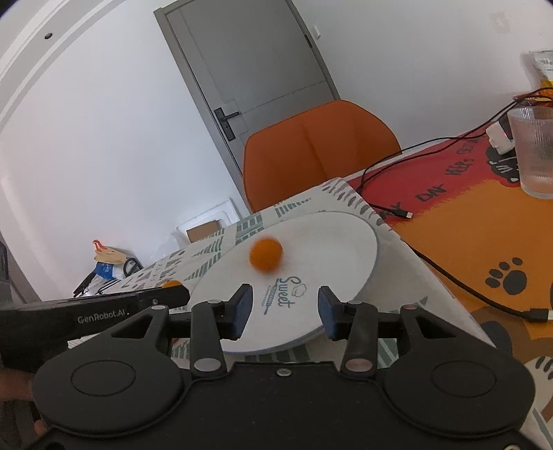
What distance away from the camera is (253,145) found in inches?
29.58

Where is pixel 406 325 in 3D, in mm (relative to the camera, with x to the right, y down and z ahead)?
(40, 32, 73)

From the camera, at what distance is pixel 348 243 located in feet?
0.85

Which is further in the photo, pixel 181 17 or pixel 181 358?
pixel 181 17

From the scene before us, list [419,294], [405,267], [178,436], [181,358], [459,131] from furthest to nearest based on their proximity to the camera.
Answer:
[459,131], [181,358], [405,267], [419,294], [178,436]

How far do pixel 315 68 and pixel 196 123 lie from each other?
0.87 meters

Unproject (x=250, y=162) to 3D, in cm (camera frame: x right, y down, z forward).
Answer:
(-9.9, -19.2, 73.3)

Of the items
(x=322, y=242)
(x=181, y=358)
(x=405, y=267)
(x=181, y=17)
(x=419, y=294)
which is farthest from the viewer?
(x=181, y=17)

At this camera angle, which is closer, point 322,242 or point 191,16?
point 322,242

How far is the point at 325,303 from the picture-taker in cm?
10.6

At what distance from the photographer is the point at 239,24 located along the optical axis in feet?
4.28

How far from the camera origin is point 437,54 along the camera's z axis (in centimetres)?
55.7

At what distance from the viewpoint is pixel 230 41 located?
1.35 meters

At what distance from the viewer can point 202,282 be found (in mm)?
293

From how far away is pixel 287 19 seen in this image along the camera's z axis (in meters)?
1.33

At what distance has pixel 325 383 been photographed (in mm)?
50

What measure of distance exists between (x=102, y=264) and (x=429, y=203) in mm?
2100

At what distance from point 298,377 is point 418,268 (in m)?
0.18

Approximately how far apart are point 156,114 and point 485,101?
178.6 cm

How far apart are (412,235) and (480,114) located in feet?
1.98

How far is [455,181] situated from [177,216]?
1.76 metres

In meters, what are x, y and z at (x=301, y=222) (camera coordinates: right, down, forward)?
(0.022, -0.008, 0.326)

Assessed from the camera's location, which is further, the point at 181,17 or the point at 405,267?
the point at 181,17
